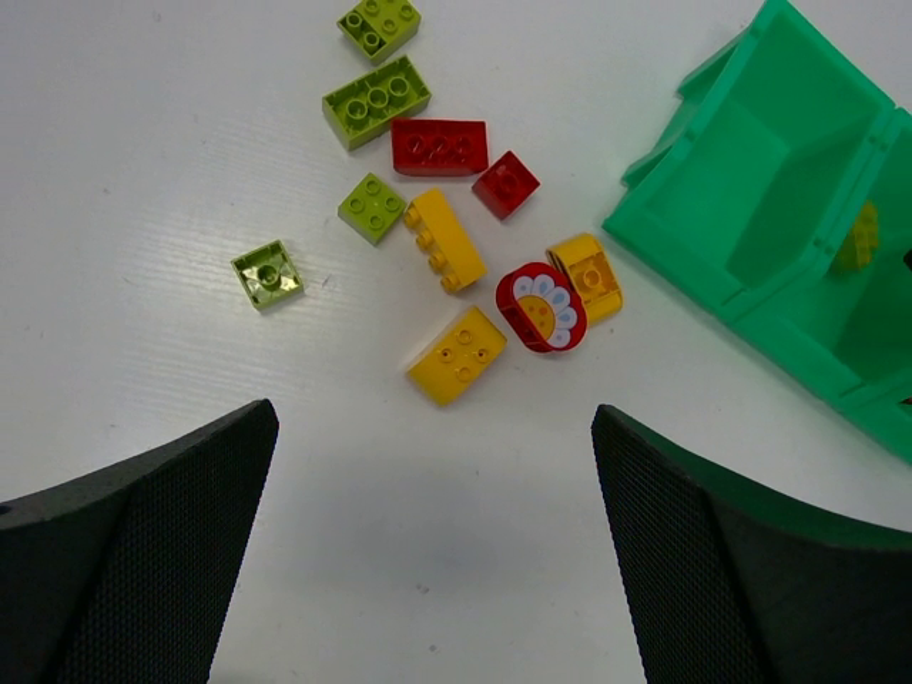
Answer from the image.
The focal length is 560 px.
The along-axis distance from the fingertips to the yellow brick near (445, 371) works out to 12 cm.
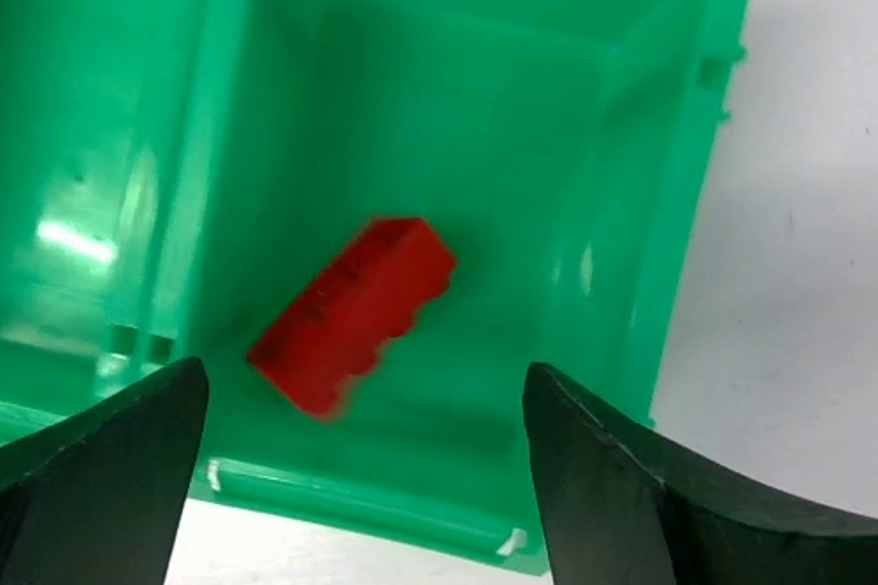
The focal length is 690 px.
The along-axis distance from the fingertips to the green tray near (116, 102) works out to 12 cm.
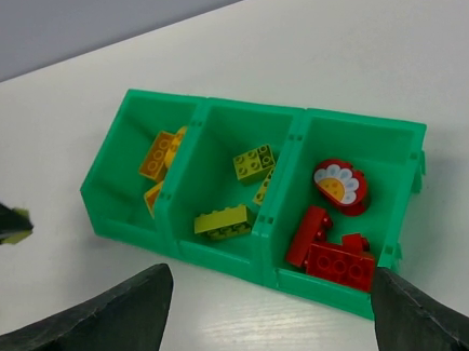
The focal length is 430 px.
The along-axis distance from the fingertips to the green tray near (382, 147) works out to 25 cm.
